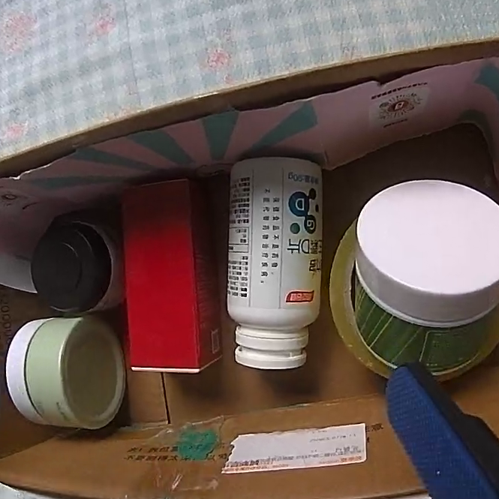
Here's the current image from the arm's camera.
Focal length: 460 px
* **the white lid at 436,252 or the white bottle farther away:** The white bottle.
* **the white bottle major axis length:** 105 millimetres.
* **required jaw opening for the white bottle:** 47 millimetres.
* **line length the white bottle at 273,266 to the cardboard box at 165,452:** 112 millimetres.
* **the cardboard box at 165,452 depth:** 222 millimetres.
